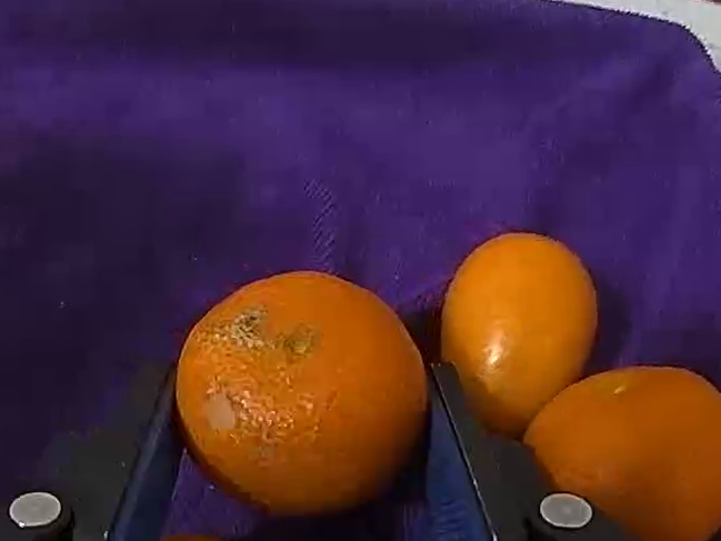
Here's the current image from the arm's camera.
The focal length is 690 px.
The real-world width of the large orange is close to 3.8 centimetres.
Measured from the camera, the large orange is 9.5 centimetres away.
